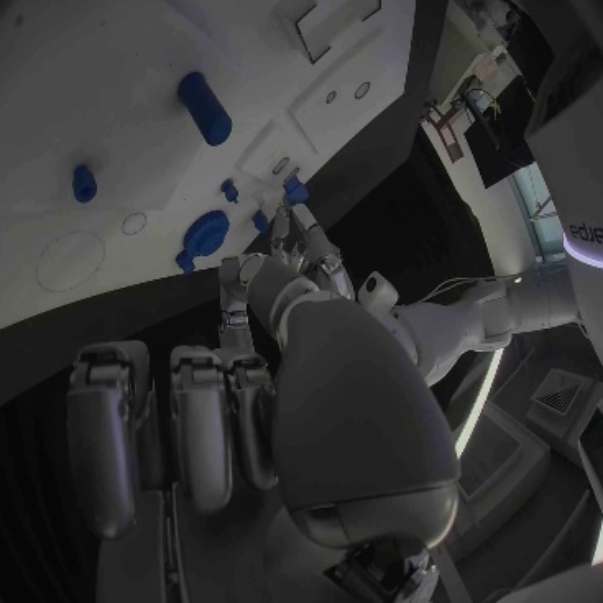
### Looking at this photo, what's the depth of point x=105, y=235?
A: 13.9 centimeters
B: 8.0 centimeters
A

### what's the real distance point x=216, y=222 to point x=181, y=102
A: 3.9 centimeters
B: 7.6 centimeters
C: 2.0 centimeters
D: 14.8 centimeters
D

### Between point x=148, y=199 and point x=355, y=173, how much farther out is the latter?
A: 18.1 centimeters
B: 34.0 centimeters
C: 64.1 centimeters
B

